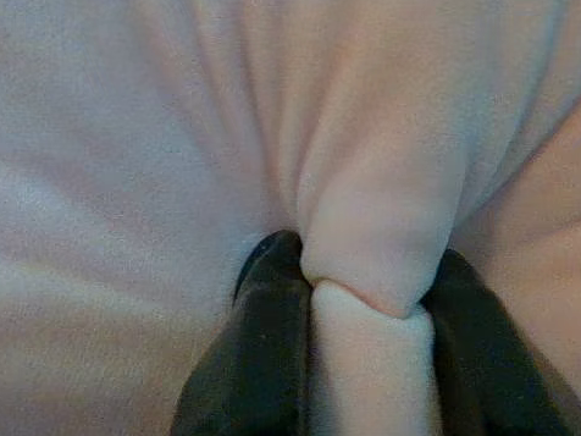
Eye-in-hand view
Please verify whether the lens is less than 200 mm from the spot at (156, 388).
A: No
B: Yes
B
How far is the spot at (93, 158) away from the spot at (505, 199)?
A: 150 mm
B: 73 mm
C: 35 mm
B
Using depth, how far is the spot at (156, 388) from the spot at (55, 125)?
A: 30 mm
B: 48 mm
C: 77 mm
B
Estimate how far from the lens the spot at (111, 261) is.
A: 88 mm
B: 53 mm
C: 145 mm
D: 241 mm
A
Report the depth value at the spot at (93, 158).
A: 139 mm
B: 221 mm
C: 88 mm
C
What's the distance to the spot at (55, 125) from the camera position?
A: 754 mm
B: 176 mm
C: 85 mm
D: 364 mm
C
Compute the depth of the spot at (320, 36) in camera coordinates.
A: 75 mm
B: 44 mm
A
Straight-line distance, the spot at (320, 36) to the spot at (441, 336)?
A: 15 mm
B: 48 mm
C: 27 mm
B
